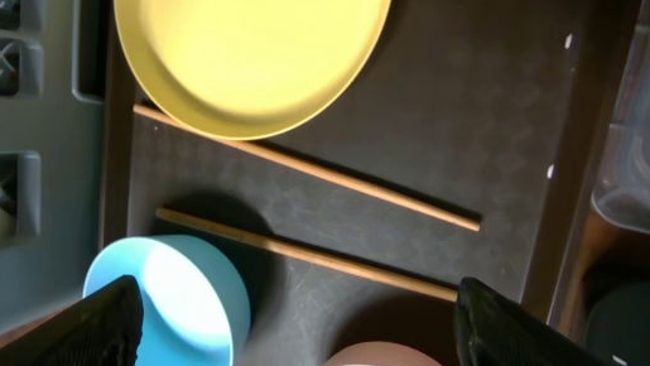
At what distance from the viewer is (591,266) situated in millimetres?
220

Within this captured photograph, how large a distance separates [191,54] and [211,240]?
0.422 ft

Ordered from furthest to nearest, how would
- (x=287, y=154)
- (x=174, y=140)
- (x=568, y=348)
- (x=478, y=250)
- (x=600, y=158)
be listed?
(x=174, y=140), (x=287, y=154), (x=478, y=250), (x=600, y=158), (x=568, y=348)

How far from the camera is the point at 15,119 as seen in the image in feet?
0.77

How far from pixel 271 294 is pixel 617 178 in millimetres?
205

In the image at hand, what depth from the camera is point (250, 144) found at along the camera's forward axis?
26.4 cm

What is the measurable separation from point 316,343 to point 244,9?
0.22 m

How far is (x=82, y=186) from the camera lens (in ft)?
0.95

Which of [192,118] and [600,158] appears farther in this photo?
[192,118]

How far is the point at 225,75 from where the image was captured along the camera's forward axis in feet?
0.86

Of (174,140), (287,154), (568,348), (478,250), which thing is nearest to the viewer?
(568,348)

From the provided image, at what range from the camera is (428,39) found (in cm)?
22.3

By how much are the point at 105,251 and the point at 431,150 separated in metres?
0.21

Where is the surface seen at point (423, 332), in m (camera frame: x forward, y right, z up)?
(0.251, 0.057, -0.088)

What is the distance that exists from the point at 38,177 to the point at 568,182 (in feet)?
1.03

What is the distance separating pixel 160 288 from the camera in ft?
0.99

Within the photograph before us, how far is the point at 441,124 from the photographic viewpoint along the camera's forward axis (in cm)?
22.9

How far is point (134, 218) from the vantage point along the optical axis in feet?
1.00

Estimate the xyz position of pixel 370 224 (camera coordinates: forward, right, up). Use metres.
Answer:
(0.250, 0.027, -0.024)

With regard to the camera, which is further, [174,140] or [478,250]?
[174,140]

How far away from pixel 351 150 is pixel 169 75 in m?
0.14

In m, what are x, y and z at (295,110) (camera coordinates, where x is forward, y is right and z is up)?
(0.248, -0.018, 0.044)

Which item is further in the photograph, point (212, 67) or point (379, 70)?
point (212, 67)
